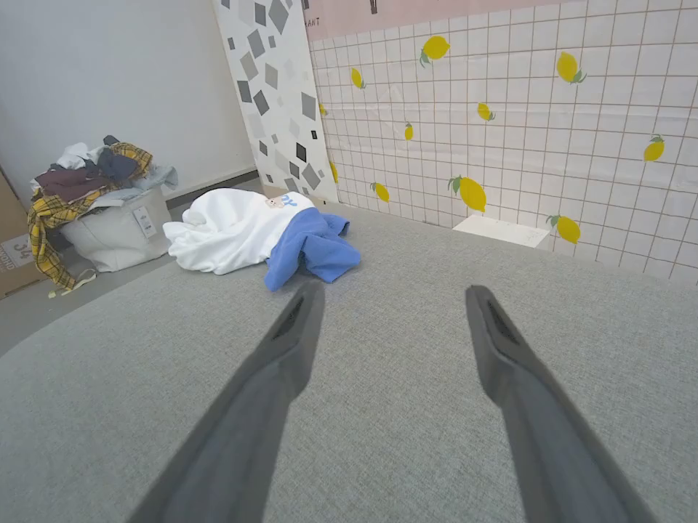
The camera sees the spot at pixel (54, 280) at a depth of 134 cm.
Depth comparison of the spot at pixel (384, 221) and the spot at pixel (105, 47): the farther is the spot at pixel (105, 47).
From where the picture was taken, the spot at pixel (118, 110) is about 168 cm away.
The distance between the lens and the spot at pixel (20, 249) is 139 cm.
